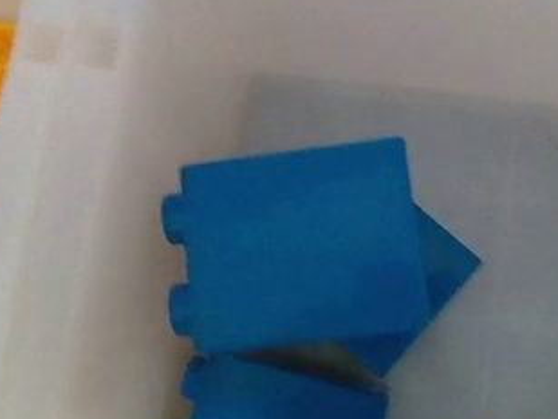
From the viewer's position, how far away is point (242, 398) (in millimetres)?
142

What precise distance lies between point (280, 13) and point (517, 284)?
87mm

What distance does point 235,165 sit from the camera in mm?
118

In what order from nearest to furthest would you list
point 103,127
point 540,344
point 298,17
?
point 103,127, point 298,17, point 540,344

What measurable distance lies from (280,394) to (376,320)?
0.04 meters

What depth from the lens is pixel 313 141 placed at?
181mm

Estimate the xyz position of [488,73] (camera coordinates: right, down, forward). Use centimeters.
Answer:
(4.8, -3.1, 15.8)

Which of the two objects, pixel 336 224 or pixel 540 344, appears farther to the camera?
pixel 540 344

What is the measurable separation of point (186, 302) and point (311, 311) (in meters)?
0.02

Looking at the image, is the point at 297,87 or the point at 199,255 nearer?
the point at 199,255

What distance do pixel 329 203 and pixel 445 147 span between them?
0.239ft

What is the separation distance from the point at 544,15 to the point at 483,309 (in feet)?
0.25

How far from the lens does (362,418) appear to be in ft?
0.47

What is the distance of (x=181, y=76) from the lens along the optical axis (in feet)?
0.43

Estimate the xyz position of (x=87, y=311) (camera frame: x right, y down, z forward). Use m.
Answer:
(-0.028, 0.015, 0.107)

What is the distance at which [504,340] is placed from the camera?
169 mm

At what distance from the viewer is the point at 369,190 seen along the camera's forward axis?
0.12 m

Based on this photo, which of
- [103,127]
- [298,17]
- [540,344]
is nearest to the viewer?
[103,127]

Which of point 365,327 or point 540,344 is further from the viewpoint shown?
point 540,344

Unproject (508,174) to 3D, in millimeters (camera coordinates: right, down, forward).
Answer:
(58, -9, 174)

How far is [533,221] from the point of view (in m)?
0.17

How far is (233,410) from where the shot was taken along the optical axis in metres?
0.14
